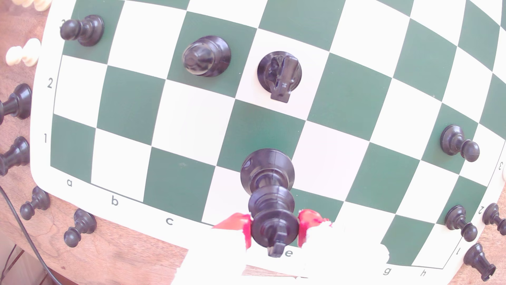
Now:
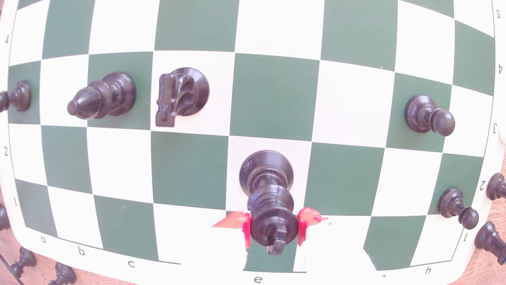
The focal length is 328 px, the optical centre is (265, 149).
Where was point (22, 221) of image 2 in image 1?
[47, 159]
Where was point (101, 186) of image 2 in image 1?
[162, 140]
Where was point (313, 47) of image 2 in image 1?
[390, 65]
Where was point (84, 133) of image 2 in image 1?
[161, 84]
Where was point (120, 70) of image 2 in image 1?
[219, 35]
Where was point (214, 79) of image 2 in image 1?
[307, 69]
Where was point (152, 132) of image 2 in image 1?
[236, 100]
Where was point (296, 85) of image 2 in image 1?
[370, 93]
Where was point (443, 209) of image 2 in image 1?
[449, 221]
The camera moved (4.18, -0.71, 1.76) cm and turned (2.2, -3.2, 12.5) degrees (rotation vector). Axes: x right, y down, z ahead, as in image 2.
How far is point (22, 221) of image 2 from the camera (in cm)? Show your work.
Match in image 1: (47, 159)
Lens distortion: too large to triangulate
Estimated depth ≈ 15.3 cm
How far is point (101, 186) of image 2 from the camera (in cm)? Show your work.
Match in image 1: (162, 140)
Lens distortion: too large to triangulate
Estimated depth ≈ 14.7 cm
